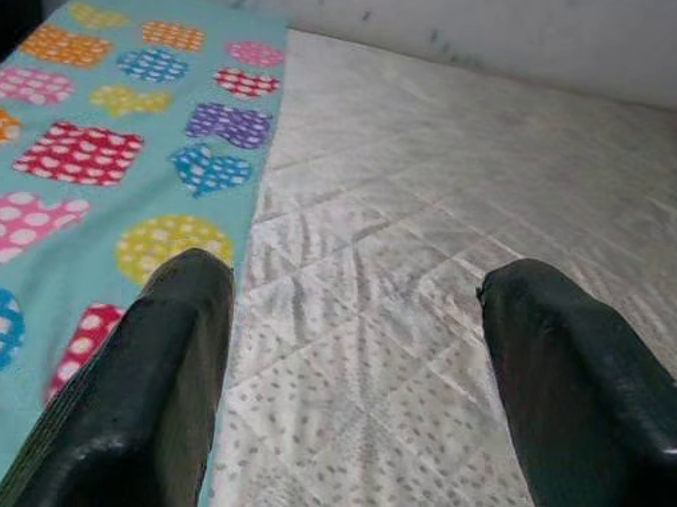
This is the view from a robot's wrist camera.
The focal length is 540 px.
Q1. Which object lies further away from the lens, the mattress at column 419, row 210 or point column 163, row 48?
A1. Point column 163, row 48 is more distant.

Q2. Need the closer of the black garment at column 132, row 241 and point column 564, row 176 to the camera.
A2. There isn't a black garment in this view.

